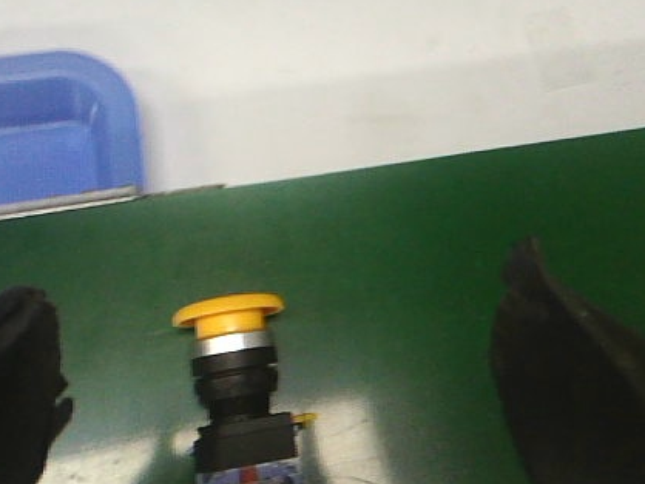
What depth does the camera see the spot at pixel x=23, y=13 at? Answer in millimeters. 371 millimeters.
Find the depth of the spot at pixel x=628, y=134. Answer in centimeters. 31.9 centimeters.
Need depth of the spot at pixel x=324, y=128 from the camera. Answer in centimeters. 37.4 centimeters.
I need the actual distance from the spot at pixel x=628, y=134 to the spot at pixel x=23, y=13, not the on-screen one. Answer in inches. 11.5 inches.
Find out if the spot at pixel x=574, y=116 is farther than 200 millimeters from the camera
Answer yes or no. Yes.
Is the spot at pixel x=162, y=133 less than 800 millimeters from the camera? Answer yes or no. Yes.
